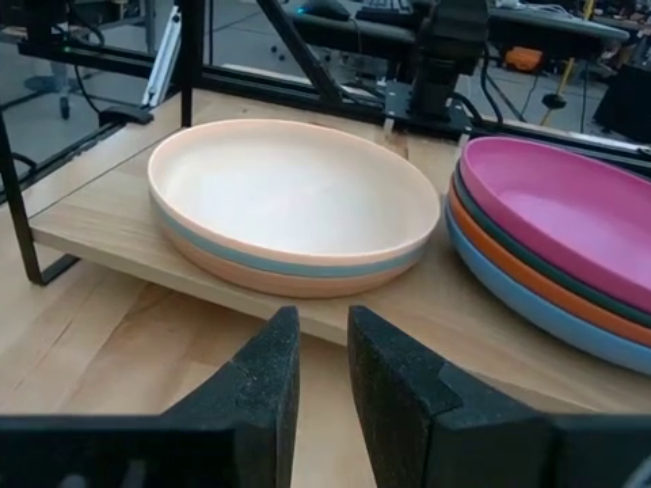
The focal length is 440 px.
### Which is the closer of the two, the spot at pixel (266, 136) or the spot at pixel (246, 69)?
The spot at pixel (266, 136)

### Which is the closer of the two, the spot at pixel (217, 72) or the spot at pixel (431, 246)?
The spot at pixel (431, 246)

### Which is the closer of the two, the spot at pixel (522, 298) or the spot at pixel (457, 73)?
The spot at pixel (522, 298)

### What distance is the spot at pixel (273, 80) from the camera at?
About 63 centimeters

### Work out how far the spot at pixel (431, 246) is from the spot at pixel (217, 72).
About 48 centimeters

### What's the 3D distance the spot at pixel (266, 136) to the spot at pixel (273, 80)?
About 33 centimeters

